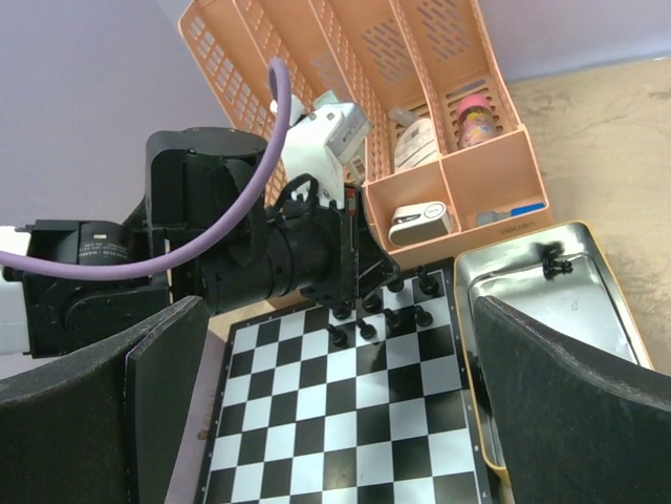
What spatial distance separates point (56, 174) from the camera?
2.240 feet

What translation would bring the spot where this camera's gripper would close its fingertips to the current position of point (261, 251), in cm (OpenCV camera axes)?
(-4.9, -1.8, 14.6)

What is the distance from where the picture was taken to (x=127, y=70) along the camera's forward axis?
30.17 inches

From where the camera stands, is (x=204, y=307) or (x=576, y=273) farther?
(x=576, y=273)

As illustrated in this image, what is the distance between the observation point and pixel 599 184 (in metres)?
0.45

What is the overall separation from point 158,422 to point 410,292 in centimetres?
36.3

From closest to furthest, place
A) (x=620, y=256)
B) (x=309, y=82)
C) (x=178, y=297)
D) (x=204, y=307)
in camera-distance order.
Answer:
(x=204, y=307)
(x=178, y=297)
(x=620, y=256)
(x=309, y=82)

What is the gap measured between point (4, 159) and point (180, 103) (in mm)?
311

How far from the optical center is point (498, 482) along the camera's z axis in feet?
1.03

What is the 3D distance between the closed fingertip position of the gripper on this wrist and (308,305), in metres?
0.37

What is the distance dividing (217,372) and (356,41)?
1.517ft

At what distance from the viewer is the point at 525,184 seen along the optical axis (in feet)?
1.50

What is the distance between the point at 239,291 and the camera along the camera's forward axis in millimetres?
298

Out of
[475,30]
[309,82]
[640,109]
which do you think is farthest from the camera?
[309,82]

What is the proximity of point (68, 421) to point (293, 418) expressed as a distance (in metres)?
0.38

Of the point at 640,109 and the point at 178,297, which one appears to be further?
the point at 640,109

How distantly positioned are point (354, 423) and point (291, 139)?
9.61 inches

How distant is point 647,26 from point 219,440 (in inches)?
26.32

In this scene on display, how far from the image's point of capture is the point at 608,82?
1.737 feet

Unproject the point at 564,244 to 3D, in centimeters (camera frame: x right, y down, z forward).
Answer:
(20.1, -0.7, 39.5)

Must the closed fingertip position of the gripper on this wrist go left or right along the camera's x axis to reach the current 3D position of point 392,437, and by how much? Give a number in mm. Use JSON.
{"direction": "right", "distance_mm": 46}

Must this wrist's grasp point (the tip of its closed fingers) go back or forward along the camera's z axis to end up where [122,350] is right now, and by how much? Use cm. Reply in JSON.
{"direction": "back", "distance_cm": 5.2}

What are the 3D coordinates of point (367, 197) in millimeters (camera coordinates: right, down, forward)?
(33, -56, 471)

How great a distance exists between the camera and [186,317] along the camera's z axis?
0.429 ft

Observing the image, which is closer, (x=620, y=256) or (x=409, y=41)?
(x=620, y=256)

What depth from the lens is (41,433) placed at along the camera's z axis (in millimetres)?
69

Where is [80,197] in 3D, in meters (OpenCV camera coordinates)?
(-0.395, -0.084, 0.710)
